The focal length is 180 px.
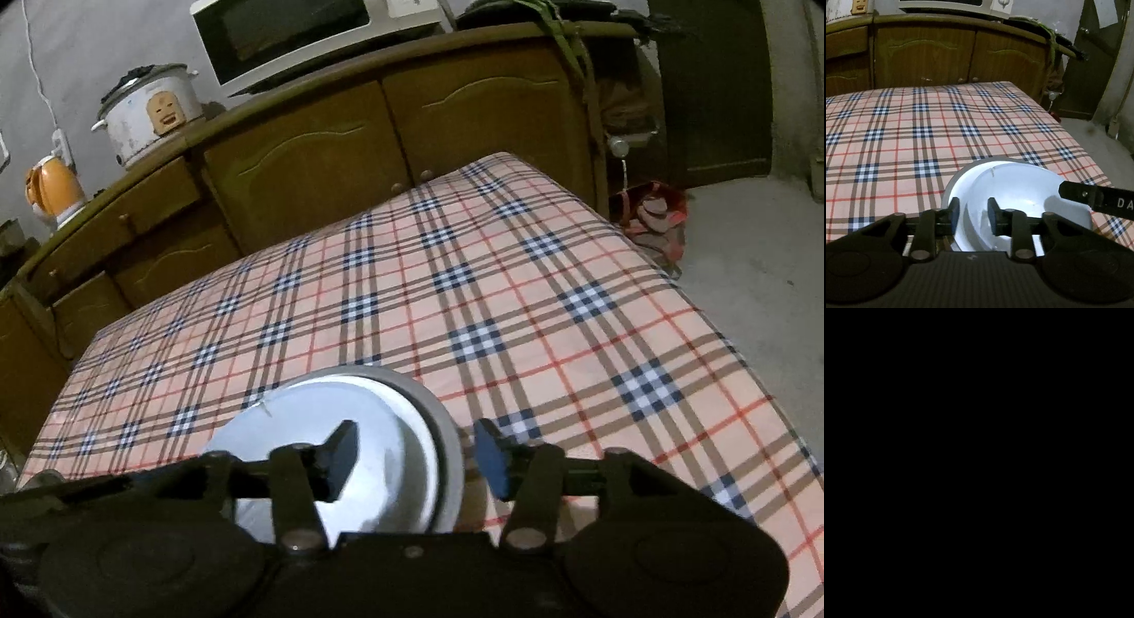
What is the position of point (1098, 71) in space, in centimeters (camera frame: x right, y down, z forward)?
(132.8, -93.2, 149.4)

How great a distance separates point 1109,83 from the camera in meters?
1.670

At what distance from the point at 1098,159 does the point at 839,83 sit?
6.124 feet

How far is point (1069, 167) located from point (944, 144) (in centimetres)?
26.7

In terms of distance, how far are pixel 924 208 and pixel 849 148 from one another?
20.1 cm

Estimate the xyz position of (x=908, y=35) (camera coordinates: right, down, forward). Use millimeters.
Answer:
(-255, -438, 501)

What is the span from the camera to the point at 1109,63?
1445mm

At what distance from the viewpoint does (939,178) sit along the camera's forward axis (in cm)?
26.6

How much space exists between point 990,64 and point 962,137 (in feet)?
1.533

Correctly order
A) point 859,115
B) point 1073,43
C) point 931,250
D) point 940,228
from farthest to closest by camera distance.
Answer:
point 1073,43 > point 859,115 > point 940,228 > point 931,250

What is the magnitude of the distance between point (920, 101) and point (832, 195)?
326 millimetres

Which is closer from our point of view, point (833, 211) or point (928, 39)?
point (833, 211)

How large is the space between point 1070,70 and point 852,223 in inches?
71.74

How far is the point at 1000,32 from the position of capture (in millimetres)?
583

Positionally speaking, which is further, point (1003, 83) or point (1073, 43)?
point (1073, 43)

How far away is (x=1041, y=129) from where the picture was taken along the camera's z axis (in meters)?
0.445

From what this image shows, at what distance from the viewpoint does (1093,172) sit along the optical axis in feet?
1.136

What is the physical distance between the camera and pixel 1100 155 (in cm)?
140.9

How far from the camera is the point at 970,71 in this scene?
0.669 meters

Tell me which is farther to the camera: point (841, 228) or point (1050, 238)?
point (841, 228)

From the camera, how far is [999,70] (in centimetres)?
69.8

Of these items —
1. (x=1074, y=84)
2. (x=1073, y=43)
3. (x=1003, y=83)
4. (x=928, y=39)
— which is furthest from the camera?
(x=1074, y=84)

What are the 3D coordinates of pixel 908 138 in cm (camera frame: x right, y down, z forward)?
(-13.9, -3.2, 32.4)
